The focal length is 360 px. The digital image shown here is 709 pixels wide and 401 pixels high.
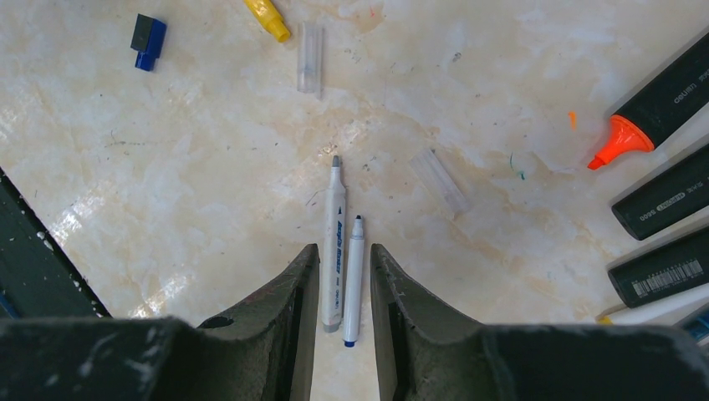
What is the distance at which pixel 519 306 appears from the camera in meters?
0.219

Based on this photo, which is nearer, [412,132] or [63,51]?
[412,132]

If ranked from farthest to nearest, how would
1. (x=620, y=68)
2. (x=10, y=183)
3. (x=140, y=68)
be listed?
(x=10, y=183)
(x=140, y=68)
(x=620, y=68)

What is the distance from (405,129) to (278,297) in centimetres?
15.5

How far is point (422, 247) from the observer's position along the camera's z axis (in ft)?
0.738

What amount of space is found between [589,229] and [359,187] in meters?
0.136

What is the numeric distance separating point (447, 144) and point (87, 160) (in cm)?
25.4

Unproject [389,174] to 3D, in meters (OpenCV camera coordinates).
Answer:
(0.021, -0.018, 0.224)

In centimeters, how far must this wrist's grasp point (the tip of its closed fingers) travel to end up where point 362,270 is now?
8.8

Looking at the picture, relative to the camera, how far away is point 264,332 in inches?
2.46

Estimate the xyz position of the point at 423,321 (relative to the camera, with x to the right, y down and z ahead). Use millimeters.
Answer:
(14, 24, 75)

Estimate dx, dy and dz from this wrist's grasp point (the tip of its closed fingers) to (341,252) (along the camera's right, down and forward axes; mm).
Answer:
(-4, 11, 79)

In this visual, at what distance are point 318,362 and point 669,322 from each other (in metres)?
0.212

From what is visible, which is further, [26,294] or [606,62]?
[26,294]

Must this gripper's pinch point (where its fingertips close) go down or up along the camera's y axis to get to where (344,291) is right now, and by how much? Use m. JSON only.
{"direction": "down", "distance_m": 0.037}

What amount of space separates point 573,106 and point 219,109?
21.6 cm

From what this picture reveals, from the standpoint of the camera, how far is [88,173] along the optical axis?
0.855ft

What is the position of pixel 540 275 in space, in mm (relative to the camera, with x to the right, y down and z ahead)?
(111, 43, 215)

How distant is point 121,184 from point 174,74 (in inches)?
3.44

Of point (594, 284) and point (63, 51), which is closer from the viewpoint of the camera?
point (594, 284)

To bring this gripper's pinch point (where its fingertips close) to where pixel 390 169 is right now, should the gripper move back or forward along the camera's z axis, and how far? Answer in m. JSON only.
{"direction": "forward", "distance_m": 0.074}

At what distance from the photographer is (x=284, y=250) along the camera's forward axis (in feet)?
0.790

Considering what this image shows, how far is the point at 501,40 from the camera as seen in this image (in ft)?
0.672

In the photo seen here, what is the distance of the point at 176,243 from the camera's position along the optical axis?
25.4cm

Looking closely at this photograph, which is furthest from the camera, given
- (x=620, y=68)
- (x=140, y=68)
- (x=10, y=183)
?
(x=10, y=183)

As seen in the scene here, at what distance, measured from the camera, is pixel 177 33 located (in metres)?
0.238

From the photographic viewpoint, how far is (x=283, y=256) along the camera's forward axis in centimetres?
24.1
